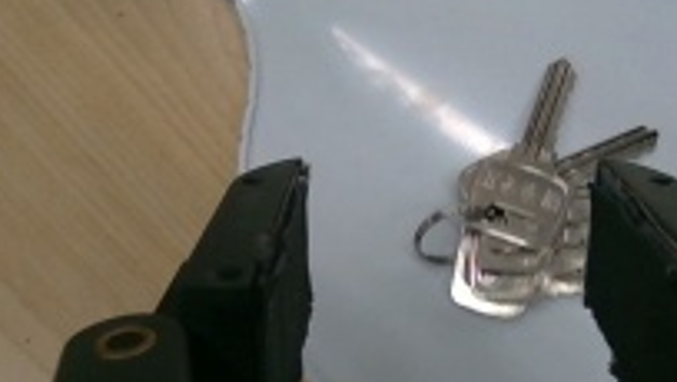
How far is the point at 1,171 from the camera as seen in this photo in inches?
9.01

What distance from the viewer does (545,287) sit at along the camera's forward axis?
0.178 metres

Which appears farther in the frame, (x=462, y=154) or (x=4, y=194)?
(x=4, y=194)

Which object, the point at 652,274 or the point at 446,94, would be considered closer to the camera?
the point at 652,274

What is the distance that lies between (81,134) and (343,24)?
3.46 inches

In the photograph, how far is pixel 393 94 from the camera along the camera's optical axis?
19.7cm

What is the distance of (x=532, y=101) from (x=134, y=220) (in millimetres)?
119

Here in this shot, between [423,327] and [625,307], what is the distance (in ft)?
0.318

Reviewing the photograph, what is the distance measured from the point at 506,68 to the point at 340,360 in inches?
3.49

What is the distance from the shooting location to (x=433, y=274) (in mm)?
184

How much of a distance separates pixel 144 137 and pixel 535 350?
5.04 inches

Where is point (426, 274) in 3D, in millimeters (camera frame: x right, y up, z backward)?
(23, -21, -185)

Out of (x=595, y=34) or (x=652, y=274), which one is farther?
(x=595, y=34)

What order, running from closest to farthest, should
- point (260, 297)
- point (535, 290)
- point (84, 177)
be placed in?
point (260, 297)
point (535, 290)
point (84, 177)

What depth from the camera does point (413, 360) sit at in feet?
0.592

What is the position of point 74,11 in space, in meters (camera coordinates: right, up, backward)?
(-0.083, 0.057, -0.233)

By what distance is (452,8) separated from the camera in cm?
19.8

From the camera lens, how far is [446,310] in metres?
0.182

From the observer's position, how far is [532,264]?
18.0 centimetres

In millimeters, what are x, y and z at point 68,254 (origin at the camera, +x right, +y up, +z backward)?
(-79, -19, -219)

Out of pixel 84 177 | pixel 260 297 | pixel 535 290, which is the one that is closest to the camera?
pixel 260 297

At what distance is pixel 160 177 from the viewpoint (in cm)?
21.7

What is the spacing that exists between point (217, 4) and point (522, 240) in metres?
0.117
